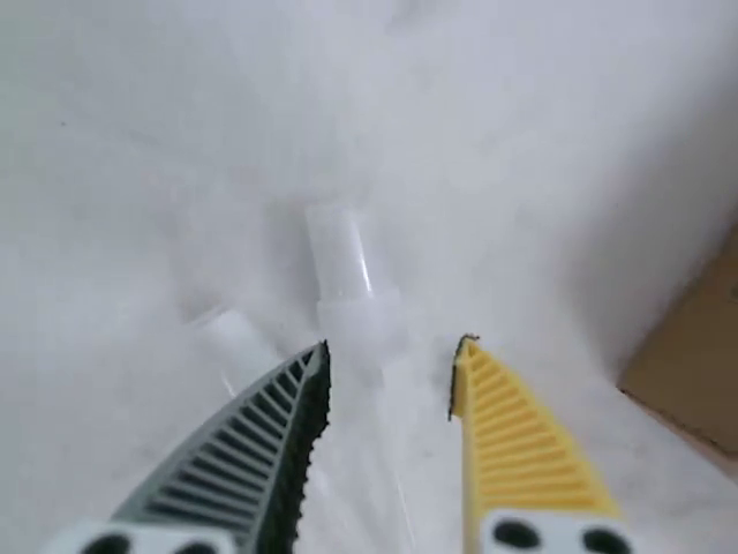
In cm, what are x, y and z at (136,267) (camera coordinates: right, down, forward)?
(-6.4, -0.3, 14.3)

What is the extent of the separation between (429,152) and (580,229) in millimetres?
52

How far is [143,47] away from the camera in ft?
0.456

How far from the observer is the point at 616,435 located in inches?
6.54

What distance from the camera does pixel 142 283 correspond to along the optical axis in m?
0.144

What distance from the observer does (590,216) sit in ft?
0.520

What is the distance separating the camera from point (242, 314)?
147 mm

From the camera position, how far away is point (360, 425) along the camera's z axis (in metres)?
0.155

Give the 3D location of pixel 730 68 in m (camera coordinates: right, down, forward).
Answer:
(0.111, -0.064, 0.160)

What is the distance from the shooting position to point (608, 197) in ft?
0.521

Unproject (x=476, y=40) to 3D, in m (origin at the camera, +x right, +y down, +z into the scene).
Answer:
(0.030, -0.068, 0.150)

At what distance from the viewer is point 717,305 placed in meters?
0.151

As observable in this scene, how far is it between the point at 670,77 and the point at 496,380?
11.4 cm

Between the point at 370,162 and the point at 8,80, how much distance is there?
0.097 meters

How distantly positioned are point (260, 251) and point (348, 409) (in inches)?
2.10

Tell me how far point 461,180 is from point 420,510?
101mm

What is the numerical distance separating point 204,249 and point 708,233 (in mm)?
153

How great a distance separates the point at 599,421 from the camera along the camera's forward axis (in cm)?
16.5
